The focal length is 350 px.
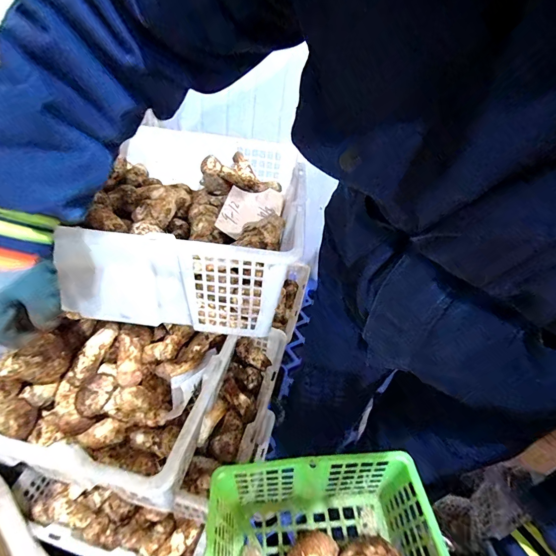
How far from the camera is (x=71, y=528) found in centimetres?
58.2

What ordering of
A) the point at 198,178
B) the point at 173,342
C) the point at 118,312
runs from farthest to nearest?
the point at 198,178
the point at 173,342
the point at 118,312

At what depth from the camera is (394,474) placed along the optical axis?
390mm

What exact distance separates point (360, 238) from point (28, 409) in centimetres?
46.4

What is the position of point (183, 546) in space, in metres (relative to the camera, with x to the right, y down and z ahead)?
(-0.158, 0.453, 0.590)

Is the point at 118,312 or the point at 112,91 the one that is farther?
the point at 118,312

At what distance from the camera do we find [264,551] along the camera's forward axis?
396mm

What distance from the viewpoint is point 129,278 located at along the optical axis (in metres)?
0.432

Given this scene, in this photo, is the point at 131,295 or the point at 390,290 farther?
the point at 131,295

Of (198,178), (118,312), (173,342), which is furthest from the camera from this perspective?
(198,178)

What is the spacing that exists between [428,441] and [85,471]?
1.472ft

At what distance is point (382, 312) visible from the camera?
36.5cm

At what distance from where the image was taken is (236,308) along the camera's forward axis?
455 mm

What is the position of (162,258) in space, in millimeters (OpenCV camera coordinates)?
(-133, -23, 403)

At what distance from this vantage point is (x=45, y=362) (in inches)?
18.06

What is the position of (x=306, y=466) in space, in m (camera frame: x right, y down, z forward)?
(0.030, 0.197, 0.368)

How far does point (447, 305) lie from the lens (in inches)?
12.39

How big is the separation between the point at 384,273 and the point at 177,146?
497 millimetres

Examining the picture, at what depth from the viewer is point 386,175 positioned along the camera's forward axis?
21.3 centimetres

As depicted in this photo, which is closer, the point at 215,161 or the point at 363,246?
the point at 363,246

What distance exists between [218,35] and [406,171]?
0.171m

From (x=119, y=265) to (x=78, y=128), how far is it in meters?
0.177
